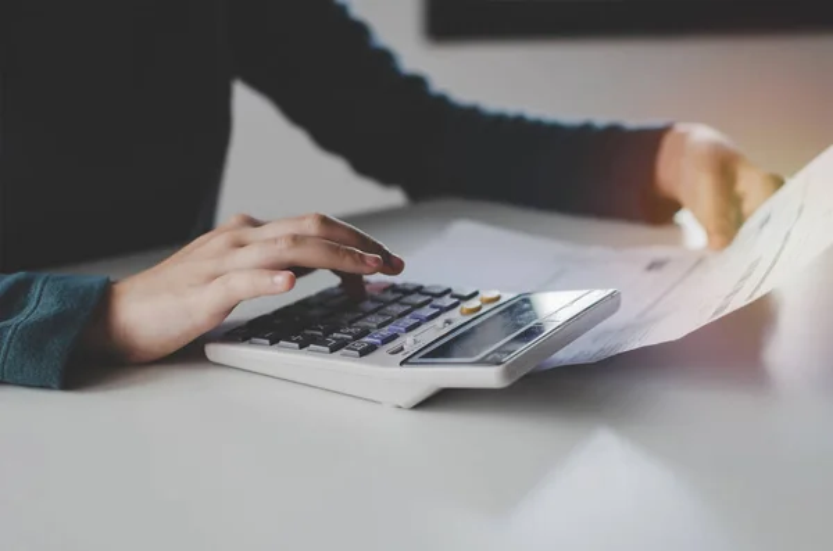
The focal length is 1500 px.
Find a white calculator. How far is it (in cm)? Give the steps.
Location: (411, 339)
Edge pixels: (206, 353), (617, 308)
Size in the image = √((617 - 206)² + (353 - 308)²) = 413 px
Real size ≈ 19.6 cm
Depth = focal length · real size / size in the image = 1500 · 19.6 / 413 = 71.2 cm
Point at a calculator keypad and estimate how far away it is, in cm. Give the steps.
Location: (350, 318)
Edge pixels: (225, 337), (478, 293)
Size in the image = √((478 - 225)² + (337 - 293)²) = 257 px
Real size ≈ 12.8 cm
Depth = focal length · real size / size in the image = 1500 · 12.8 / 257 = 74.7 cm
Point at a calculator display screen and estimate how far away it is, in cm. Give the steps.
Location: (492, 335)
Edge pixels: (406, 362), (551, 310)
Size in the image = √((551 - 406)² + (362 - 310)²) = 154 px
Real size ≈ 7.2 cm
Depth = focal length · real size / size in the image = 1500 · 7.2 / 154 = 70.1 cm
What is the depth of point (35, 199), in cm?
107.4
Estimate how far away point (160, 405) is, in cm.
69.6
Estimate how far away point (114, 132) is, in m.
1.113
